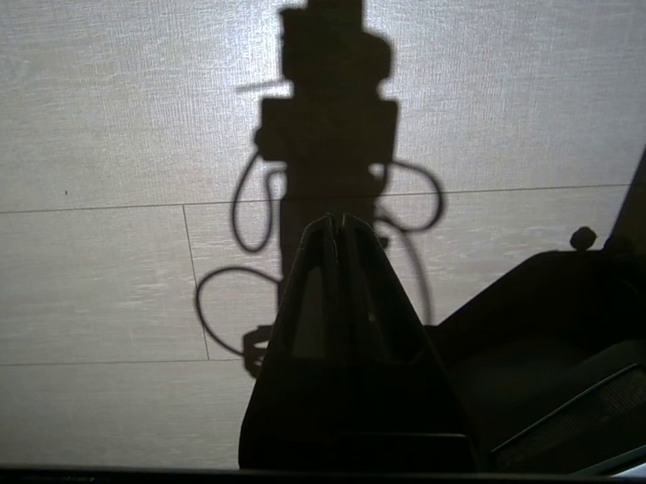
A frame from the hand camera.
distance from camera to the point at (x=416, y=204)?
(a) 91 centimeters (b) 45 centimeters

(b) 45 centimeters

Where along the depth axis is the point at (x=351, y=149), counting from the camera?
(a) 27 centimeters (b) 11 centimeters (c) 42 centimeters (d) 18 centimeters

(c) 42 centimeters

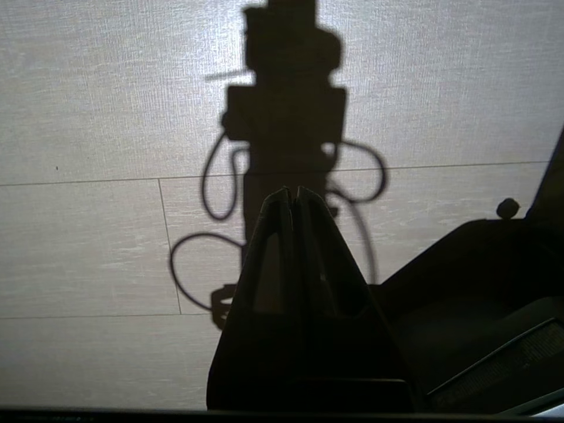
distance from camera to the point at (x=103, y=285)?
(a) 49 centimeters (b) 77 centimeters (c) 20 centimeters (d) 31 centimeters

(a) 49 centimeters

Where along the depth axis is the point at (x=403, y=122), counting from the camera?
(a) 42 centimeters (b) 28 centimeters

(a) 42 centimeters

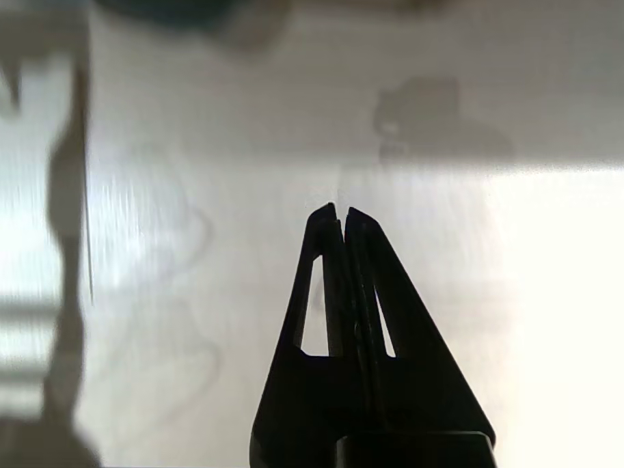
distance from camera to the point at (x=347, y=164)?
(a) 18 centimeters (b) 38 centimeters

(b) 38 centimeters

Where along the depth axis is the point at (x=65, y=72), counting from the camera?
(a) 309 centimeters (b) 34 centimeters (c) 149 centimeters (d) 72 centimeters

(b) 34 centimeters

